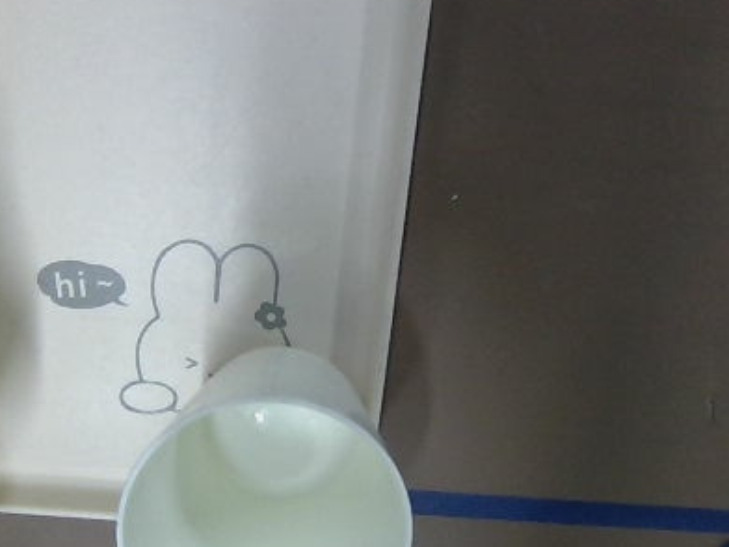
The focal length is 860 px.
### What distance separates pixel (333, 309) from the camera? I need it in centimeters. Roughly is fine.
Around 30 centimeters.

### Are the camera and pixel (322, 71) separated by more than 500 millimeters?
No.

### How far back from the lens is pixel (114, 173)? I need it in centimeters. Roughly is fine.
I'd say 28 centimeters.

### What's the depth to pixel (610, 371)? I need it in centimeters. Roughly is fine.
I'd estimate 31 centimeters.

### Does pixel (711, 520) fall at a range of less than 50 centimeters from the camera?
Yes.

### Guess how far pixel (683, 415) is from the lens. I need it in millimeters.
Depth: 312 millimeters.

